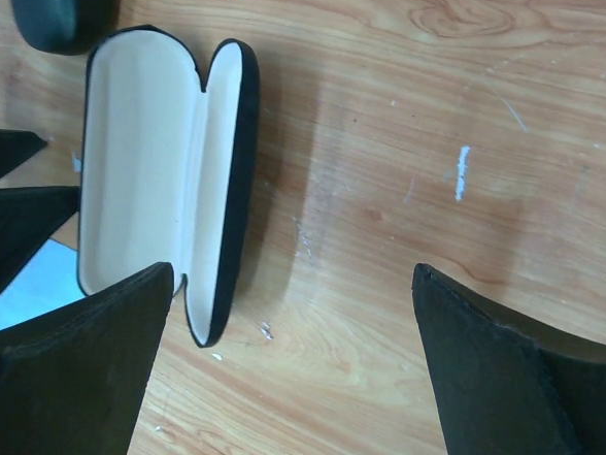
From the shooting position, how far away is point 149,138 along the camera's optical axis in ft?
0.761

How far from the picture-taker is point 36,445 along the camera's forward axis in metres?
0.077

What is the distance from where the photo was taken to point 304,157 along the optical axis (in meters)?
0.219

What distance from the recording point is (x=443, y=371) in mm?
116

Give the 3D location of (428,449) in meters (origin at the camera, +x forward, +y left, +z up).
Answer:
(0.221, -0.069, -0.123)

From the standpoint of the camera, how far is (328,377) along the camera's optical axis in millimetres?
237

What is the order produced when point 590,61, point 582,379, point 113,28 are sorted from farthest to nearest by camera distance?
1. point 113,28
2. point 590,61
3. point 582,379

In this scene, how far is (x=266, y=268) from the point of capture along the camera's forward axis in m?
0.239

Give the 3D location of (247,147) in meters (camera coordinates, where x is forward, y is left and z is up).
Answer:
(0.184, 0.025, 0.037)

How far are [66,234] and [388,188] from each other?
9.38 inches

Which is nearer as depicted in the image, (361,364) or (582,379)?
(582,379)

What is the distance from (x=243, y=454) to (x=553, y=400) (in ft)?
0.829

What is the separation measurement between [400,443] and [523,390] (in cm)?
17.9

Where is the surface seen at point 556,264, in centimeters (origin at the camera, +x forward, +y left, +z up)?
(18.3, -11.7, -1.7)

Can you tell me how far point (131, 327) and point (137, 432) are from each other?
0.238 meters

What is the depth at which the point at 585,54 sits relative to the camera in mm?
165

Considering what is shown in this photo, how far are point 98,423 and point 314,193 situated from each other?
150mm

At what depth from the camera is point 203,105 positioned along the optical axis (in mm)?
221

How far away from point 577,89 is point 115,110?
22.7 cm

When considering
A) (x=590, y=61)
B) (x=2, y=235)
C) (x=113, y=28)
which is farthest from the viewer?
(x=113, y=28)

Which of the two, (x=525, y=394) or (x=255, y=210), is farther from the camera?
(x=255, y=210)

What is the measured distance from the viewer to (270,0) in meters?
0.211

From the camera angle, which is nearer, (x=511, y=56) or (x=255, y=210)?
(x=511, y=56)
